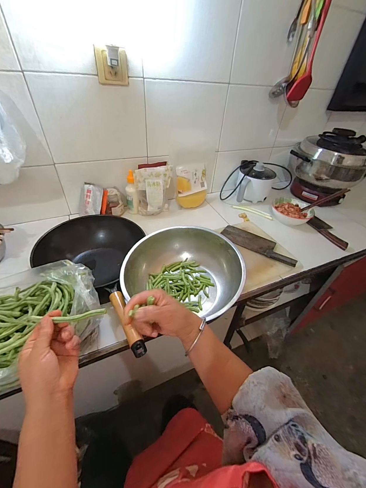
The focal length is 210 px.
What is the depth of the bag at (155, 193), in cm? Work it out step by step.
Edges: (153, 167), (153, 215)
Physical size ~ 19.2 cm
Size in the image = 215 - 167 = 48 px
Distance from the camera = focal length * physical size / size in the image = 210 * 19.2 / 48 = 84.0 cm
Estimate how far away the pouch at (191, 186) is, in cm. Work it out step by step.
Edges: (191, 164), (191, 209)
Physical size ~ 19.7 cm
Size in the image = 209 - 164 = 45 px
Distance from the camera = focal length * physical size / size in the image = 210 * 19.7 / 45 = 91.9 cm
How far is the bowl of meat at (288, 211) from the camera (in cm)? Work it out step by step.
Edges: (271, 209), (314, 215)
Physical size ~ 19.3 cm
Size in the image = sqrt((314 - 271)**2 + (215 - 209)**2) = 43 px
Distance from the camera = focal length * physical size / size in the image = 210 * 19.3 / 43 = 94.3 cm
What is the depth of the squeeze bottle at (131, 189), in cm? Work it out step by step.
Edges: (129, 170), (134, 214)
Physical size ~ 17.8 cm
Size in the image = sqrt((134 - 129)**2 + (214 - 170)**2) = 44 px
Distance from the camera = focal length * physical size / size in the image = 210 * 17.8 / 44 = 85.0 cm
